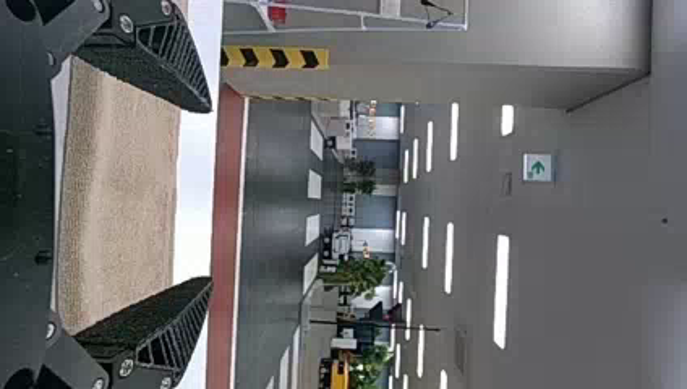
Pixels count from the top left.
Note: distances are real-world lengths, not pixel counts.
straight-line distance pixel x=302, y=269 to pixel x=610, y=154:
16.8 feet
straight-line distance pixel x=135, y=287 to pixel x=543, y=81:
8.5 feet
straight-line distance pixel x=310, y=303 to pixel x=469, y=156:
13.5 feet
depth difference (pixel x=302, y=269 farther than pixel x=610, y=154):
13.4 feet
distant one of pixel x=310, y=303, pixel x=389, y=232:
pixel x=389, y=232
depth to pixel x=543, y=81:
7.6 feet
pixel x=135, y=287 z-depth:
1.2 feet
